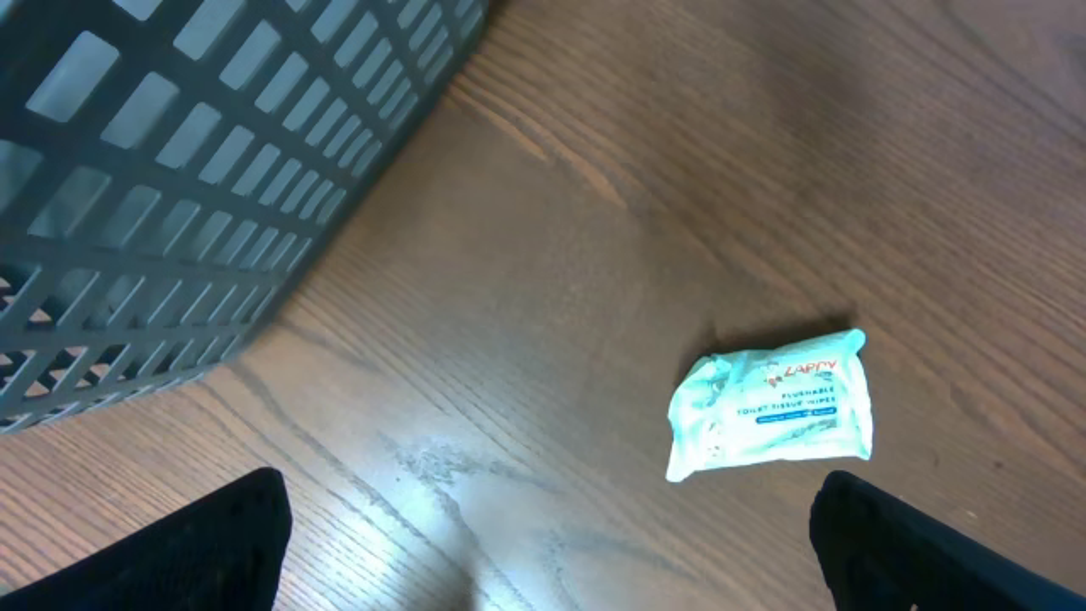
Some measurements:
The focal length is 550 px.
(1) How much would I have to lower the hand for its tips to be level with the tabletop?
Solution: 27.4 cm
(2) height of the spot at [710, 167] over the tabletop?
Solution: 0.0 cm
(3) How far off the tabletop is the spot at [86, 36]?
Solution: 24.0 cm
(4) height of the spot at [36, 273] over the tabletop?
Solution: 20.5 cm
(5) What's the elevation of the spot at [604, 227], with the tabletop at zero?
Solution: 0.0 cm
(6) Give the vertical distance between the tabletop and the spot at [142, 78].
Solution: 21.9 cm
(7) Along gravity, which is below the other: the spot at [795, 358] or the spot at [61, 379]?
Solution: The spot at [795, 358]
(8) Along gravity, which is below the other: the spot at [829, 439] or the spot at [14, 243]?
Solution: The spot at [829, 439]
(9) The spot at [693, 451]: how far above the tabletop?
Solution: 1.7 cm
